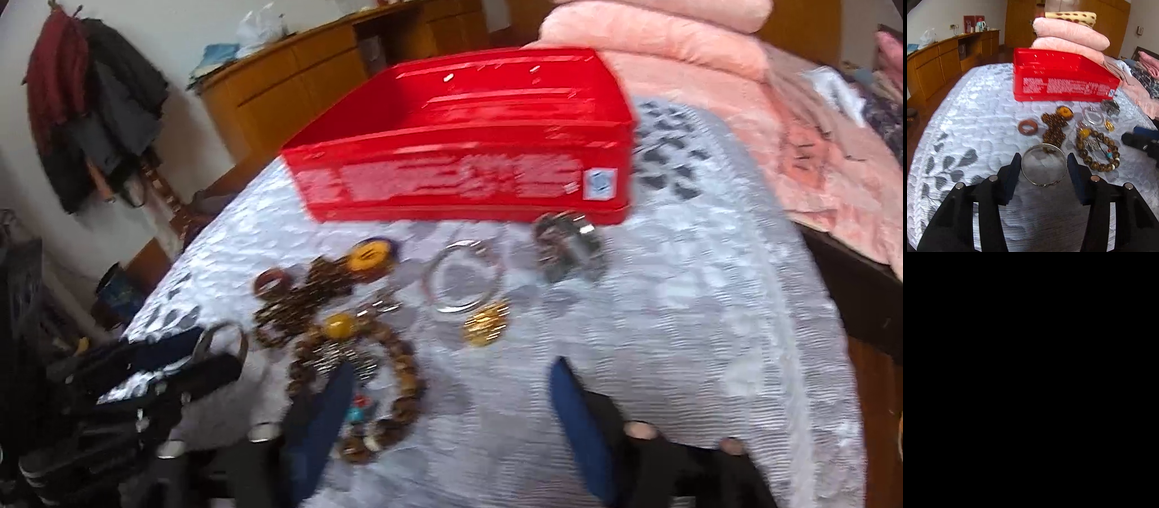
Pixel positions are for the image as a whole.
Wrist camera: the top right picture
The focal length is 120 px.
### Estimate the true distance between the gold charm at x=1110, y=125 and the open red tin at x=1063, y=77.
126 millimeters

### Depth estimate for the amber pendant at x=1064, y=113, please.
200 millimeters

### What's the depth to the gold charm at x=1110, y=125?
192 millimeters

